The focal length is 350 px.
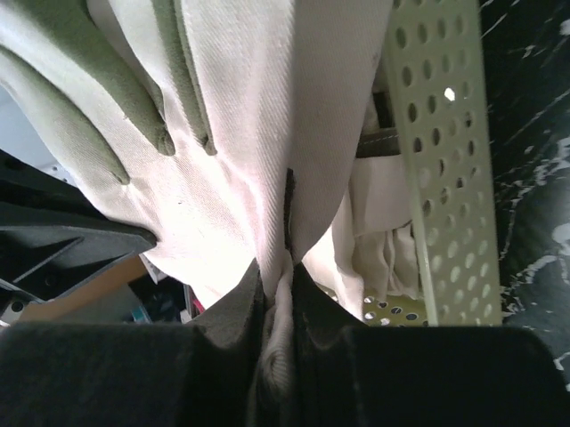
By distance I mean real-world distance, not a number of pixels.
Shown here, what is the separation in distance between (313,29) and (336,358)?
3.86 inches

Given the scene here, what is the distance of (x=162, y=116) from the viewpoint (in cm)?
14.4

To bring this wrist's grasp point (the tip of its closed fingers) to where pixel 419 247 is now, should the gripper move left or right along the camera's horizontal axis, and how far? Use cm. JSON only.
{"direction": "right", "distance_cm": 6.6}

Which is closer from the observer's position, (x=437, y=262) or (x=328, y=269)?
(x=437, y=262)

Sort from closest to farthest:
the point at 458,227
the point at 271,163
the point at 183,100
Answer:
the point at 271,163
the point at 183,100
the point at 458,227

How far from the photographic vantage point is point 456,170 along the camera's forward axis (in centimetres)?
17.3

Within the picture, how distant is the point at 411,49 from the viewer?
13.9 cm

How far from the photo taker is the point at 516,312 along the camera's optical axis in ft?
0.737

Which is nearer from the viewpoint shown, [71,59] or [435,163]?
[71,59]

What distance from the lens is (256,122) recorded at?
0.334 ft

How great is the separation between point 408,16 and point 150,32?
9.8cm

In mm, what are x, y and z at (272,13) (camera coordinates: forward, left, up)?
(93, 3, 55)

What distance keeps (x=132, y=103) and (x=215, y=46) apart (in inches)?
2.20

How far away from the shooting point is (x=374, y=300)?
0.930 ft

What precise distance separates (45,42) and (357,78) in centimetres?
11.3

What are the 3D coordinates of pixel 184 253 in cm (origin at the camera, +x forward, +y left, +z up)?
(19.0, 5.5, -1.9)

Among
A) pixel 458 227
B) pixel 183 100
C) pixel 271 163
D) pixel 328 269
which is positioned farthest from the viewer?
pixel 328 269

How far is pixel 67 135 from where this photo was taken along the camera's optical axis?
0.491 feet

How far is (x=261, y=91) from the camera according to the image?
0.098 metres

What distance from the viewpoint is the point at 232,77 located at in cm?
10.5

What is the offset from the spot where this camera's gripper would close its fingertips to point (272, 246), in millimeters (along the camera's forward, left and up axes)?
(-41, 1, 10)

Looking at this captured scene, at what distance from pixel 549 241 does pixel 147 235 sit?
8.62 inches

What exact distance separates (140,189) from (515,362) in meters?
0.168

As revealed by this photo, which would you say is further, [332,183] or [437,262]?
[437,262]

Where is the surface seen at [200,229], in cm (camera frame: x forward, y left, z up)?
(17.0, 4.1, -0.6)

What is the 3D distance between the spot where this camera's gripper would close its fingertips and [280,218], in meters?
0.045

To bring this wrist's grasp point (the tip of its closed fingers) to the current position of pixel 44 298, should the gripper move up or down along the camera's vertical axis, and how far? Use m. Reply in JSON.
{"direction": "down", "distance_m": 0.027}
